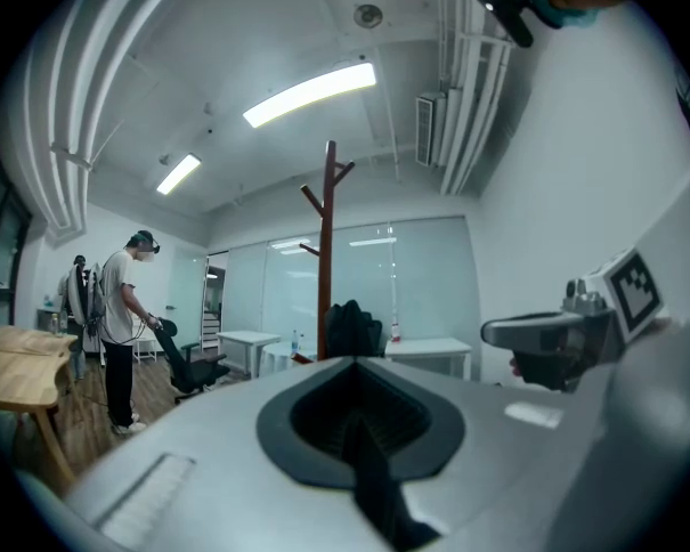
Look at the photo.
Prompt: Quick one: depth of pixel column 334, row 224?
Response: About 2.747 m.

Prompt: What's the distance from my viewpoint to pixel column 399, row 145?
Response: About 2.170 m.

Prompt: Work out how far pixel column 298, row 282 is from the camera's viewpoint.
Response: About 2.743 m.

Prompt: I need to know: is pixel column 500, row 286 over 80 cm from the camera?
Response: Yes.

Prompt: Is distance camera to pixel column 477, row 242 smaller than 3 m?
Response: Yes.

